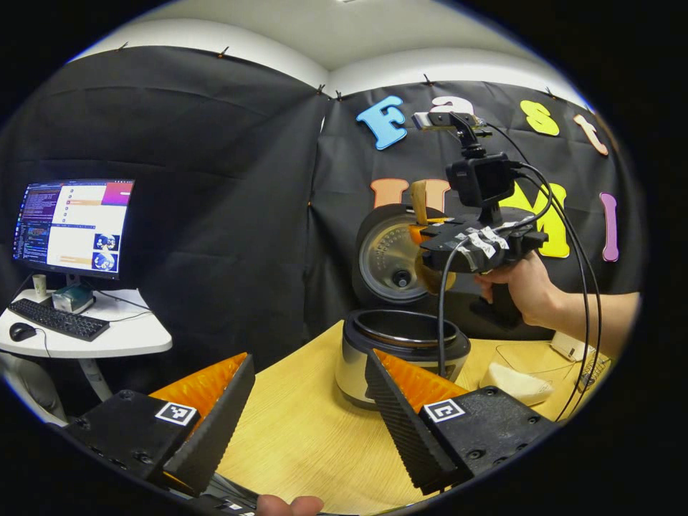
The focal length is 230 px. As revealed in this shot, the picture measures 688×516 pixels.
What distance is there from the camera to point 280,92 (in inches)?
31.19

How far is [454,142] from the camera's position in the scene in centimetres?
73.3

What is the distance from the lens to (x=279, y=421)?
9.64 inches

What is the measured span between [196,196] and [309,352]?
68.2cm

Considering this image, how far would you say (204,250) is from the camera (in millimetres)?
688

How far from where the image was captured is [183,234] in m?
0.63

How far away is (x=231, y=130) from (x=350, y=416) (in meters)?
1.05

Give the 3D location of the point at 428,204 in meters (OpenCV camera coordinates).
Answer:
(0.322, -0.225, 0.798)

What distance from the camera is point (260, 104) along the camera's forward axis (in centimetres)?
73.4

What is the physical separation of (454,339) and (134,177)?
37.91 inches

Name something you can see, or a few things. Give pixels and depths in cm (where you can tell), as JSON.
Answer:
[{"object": "monitor", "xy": [72, 226]}, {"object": "white desk", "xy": [128, 337], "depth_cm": 27.2}, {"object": "wooden table", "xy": [299, 437]}, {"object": "rice cooker", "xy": [404, 351], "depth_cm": 27.9}, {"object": "wooden spoon", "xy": [421, 202]}]

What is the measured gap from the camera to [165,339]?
0.33m

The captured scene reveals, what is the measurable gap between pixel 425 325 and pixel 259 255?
2.177ft

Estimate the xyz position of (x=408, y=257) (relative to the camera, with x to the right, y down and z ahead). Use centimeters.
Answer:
(13.7, -0.1, 47.1)

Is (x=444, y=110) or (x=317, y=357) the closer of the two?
(x=317, y=357)

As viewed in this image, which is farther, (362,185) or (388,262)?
(362,185)

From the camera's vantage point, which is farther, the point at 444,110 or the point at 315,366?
the point at 444,110

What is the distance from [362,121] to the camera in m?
0.95
